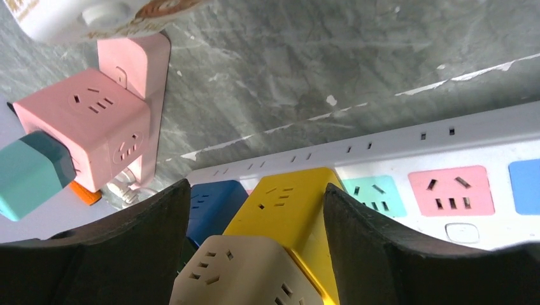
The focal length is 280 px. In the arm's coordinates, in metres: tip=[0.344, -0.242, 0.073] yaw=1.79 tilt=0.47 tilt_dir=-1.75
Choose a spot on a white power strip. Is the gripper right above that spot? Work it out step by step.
White power strip: pixel (446, 168)
Going straight down, the gripper lands at: (301, 123)
Offset right in the picture ~ 0.086 m
Offset up in the picture ~ 0.017 m (as if seen from straight overhead; perspective puts the point's pixel below the landing spot)
Picture right, in the arm's axes = (cos(yaw), sin(yaw)) = (cos(1.79), sin(1.79)) = (-0.217, 0.976)
Picture up, in the arm's axes = (-sin(yaw), cos(yaw)) = (-0.976, -0.217)
Move = offset right * picture right + offset up * picture up = 0.086 * (-0.217, 0.976) + 0.017 * (-0.976, -0.217) = (-0.035, 0.080) m
Goal = tip + move = (0.344, -0.242) + (-0.035, 0.080) = (0.309, -0.162) m
Distance to move = sqrt((-0.035)**2 + 0.080**2) = 0.087 m
Lined up (within 0.02 m)? 0.087 >= 0.02, so no
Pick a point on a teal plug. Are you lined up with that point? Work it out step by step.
Teal plug: pixel (32, 175)
Going straight down, the gripper lands at: (301, 123)
Offset right in the picture ~ -0.130 m
Offset up in the picture ~ -0.007 m
Picture right, in the arm's axes = (cos(yaw), sin(yaw)) = (cos(1.79), sin(1.79)) = (-0.217, 0.976)
Picture up, in the arm's axes = (-sin(yaw), cos(yaw)) = (-0.976, -0.217)
Move = offset right * picture right + offset up * picture up = -0.130 * (-0.217, 0.976) + (-0.007) * (-0.976, -0.217) = (0.035, -0.125) m
Goal = tip + move = (0.344, -0.242) + (0.035, -0.125) = (0.379, -0.367) m
Distance to move = sqrt(0.035**2 + (-0.125)**2) = 0.130 m
Lined up (within 0.02 m)? 0.130 >= 0.02, so no
